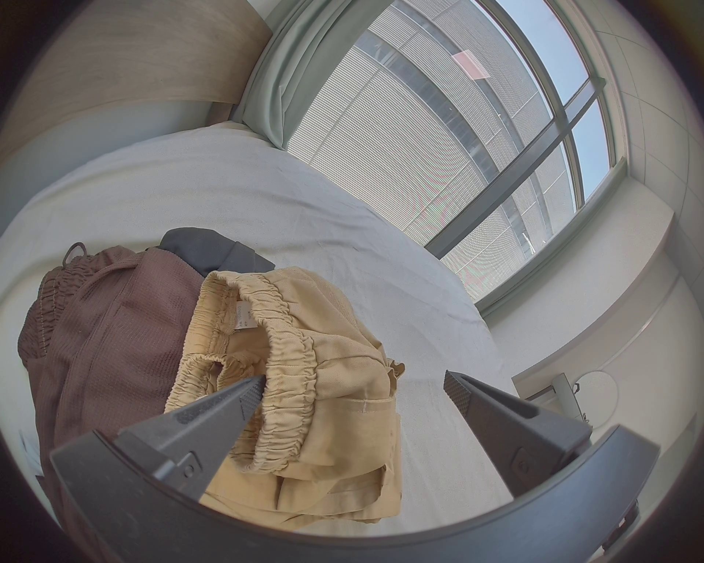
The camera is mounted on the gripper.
- What's the camera depth reading for point (204,194)? (Unit: meters) Format: JSON
- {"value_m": 0.29}
- How far off is point (514,233) from point (479,278)? (Unit: meters) Format: JSON
- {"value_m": 0.56}
- What's the distance to point (281,248) from the camera position? (Unit: meters) Format: JSON
- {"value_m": 0.35}
- How far is point (211,253) from me, looking through this camera? (Unit: meters) Format: JSON
- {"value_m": 0.19}
- Depth reading at point (479,278)? (Unit: meters) Format: JSON
- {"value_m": 1.69}
- what depth is point (432,367) at
(Unit: meters) Format: JSON
- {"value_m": 0.42}
- distance point (211,253) and point (281,248)
(Unit: meters) Format: JSON
- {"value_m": 0.16}
- Which sits in front relative to the camera, point (514,233) or point (325,108)? Format: JSON
- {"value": "point (325,108)"}
